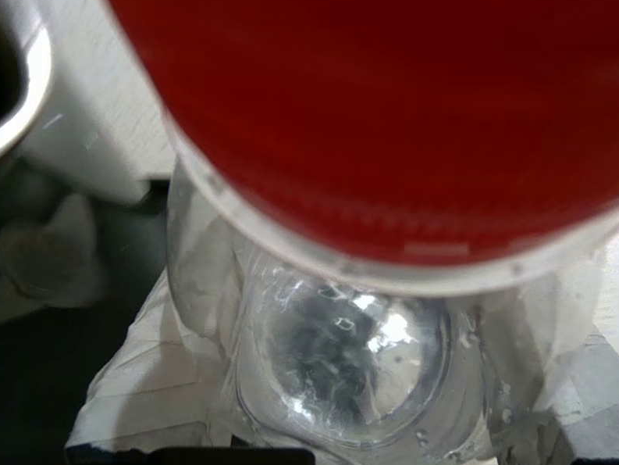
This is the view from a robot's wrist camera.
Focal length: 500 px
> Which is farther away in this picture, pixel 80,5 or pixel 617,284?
pixel 80,5
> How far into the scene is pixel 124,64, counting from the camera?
approx. 0.338 metres
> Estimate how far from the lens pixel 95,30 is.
approx. 0.342 metres
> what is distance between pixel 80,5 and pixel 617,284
approx. 0.395 metres
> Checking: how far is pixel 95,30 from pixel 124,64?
approx. 0.033 metres
